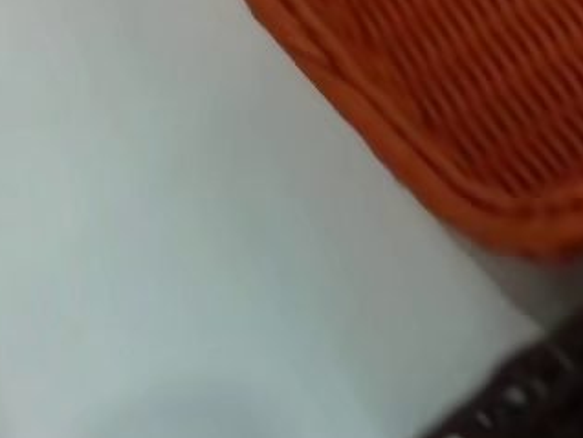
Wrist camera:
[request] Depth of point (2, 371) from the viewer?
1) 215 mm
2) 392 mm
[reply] 2
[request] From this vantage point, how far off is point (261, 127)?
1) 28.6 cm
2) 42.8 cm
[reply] 2
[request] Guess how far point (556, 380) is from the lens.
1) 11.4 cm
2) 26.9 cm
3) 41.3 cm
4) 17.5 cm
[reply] 2
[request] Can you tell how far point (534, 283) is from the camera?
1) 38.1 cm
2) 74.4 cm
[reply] 1
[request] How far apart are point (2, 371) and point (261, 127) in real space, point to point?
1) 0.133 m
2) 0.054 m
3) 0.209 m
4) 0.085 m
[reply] 1
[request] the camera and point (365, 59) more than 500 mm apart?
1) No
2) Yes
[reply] 1
